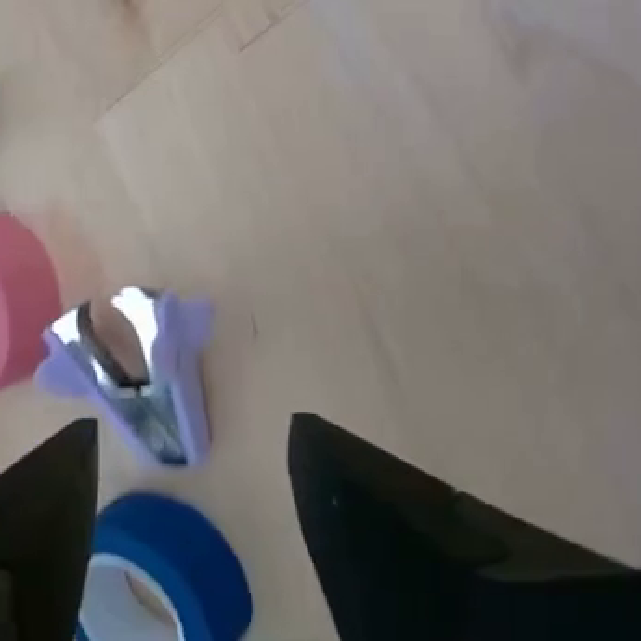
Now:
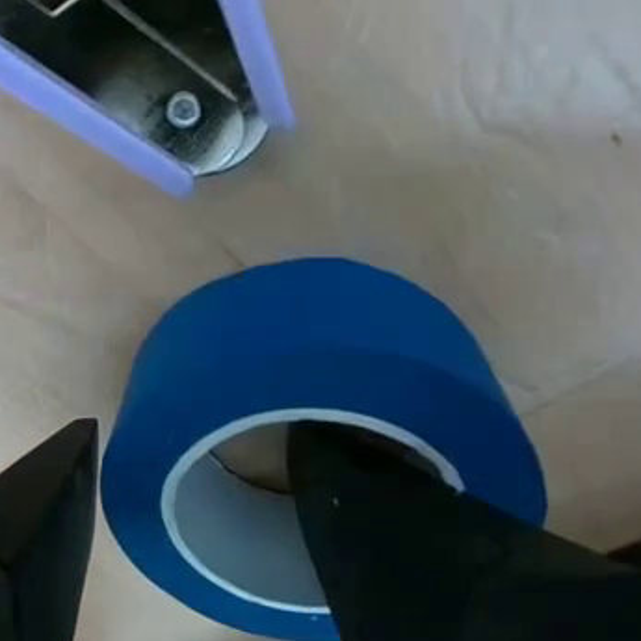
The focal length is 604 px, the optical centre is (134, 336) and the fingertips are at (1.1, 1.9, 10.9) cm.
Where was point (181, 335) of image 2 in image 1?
[131, 516]
